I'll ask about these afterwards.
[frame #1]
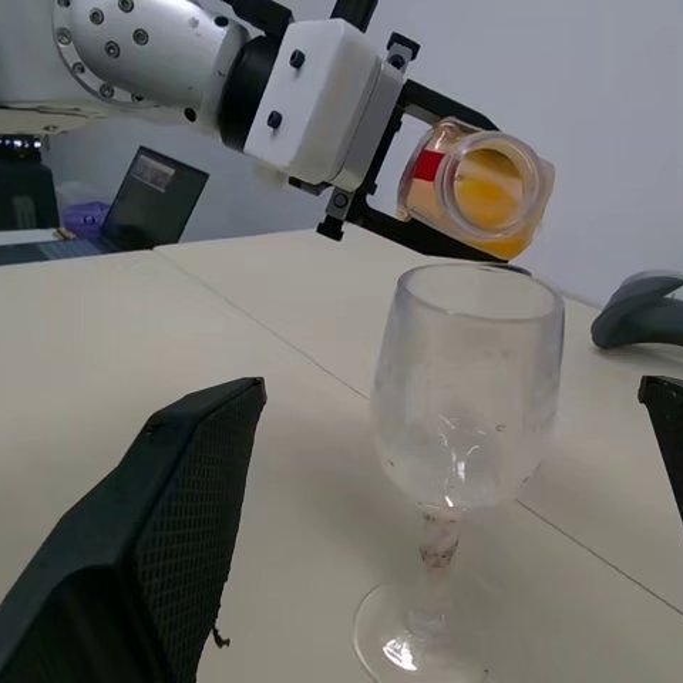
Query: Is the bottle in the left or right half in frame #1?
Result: Right
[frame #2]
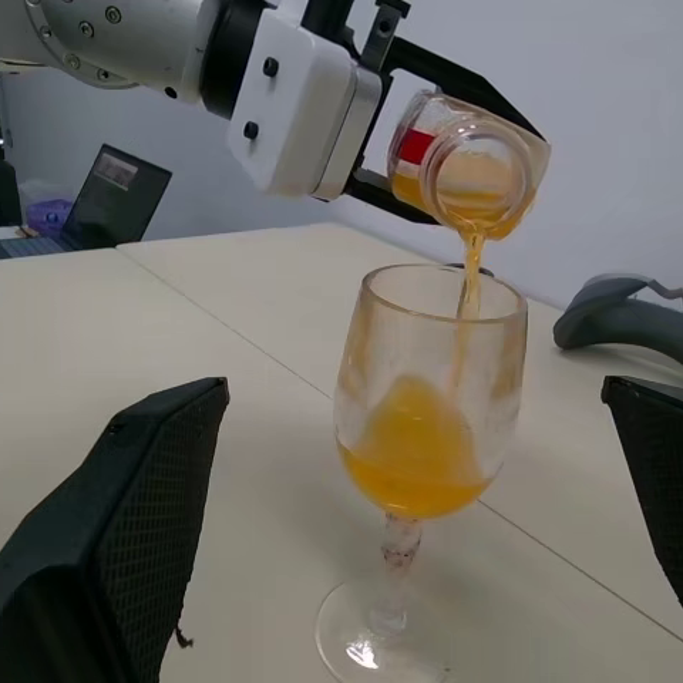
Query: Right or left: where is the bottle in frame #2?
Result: Right
